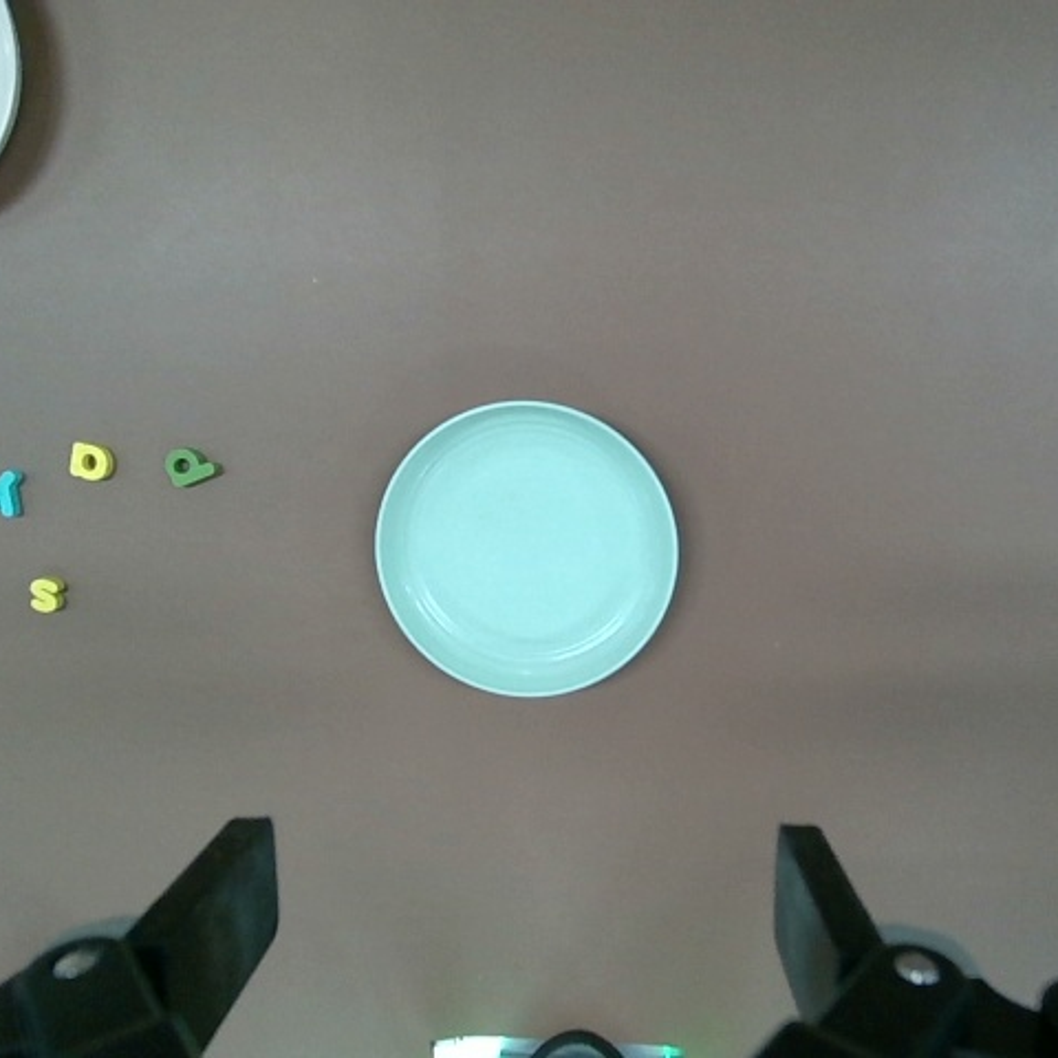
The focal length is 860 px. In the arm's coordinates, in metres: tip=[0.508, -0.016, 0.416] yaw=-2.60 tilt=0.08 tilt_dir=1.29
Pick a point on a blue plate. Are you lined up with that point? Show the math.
Blue plate: at (527, 527)
Spot straight below the gripper: (605, 515)
Offset right in the image ≈ -0.053 m
Offset up in the image ≈ -0.009 m
Image right, in the arm's axes = (cos(yaw), sin(yaw)) = (cos(-2.60), sin(-2.60)) = (-0.857, -0.516)
Image up, in the arm's axes = (-sin(yaw), cos(yaw)) = (0.516, -0.857)
Move = offset right * image right + offset up * image up = -0.053 * (-0.857, -0.516) + (-0.009) * (0.516, -0.857) = (0.041, 0.035) m
Target = tip + move = (0.508, -0.016) + (0.041, 0.035) = (0.549, 0.019) m
Length of the move = sqrt(0.041^2 + 0.035^2) = 0.054 m
Lined up (within 0.02 m)? 0.054 >= 0.02, so no
